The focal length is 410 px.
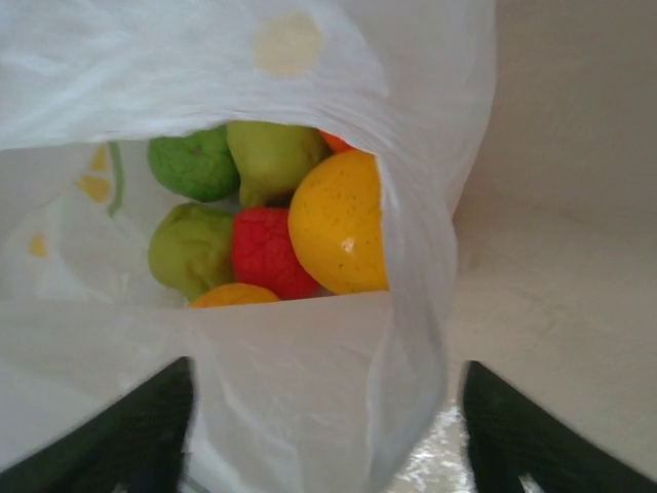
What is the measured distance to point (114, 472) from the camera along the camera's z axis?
0.225 feet

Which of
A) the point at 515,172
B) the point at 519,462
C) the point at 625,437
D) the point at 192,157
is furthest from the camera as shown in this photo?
the point at 192,157

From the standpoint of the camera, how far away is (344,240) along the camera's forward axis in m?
0.184

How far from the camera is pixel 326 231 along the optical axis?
0.187 m

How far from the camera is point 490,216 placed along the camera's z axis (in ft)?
0.716

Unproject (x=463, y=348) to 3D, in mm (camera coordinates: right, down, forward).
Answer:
(74, 57, 218)

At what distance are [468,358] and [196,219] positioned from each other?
186 millimetres

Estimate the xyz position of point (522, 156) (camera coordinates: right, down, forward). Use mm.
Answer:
(103, -46, 212)

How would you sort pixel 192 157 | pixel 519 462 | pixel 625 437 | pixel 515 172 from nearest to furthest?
1. pixel 519 462
2. pixel 625 437
3. pixel 515 172
4. pixel 192 157

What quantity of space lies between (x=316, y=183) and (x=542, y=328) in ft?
0.434

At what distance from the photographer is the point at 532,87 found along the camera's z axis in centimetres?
21.3

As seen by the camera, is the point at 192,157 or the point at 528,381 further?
the point at 192,157

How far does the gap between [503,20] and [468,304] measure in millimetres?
159

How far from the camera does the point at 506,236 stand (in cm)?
21.2

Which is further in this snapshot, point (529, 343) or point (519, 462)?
point (529, 343)

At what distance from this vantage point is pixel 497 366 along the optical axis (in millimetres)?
208

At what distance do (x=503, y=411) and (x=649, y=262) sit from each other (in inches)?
5.92

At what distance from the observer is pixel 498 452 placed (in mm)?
83

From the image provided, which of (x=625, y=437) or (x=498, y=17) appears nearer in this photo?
(x=625, y=437)

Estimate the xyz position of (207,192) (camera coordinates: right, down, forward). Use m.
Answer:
(-0.082, -0.036, 0.282)

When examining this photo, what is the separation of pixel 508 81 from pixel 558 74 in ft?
0.079

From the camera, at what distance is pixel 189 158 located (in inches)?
10.51

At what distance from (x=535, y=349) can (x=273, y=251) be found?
145mm
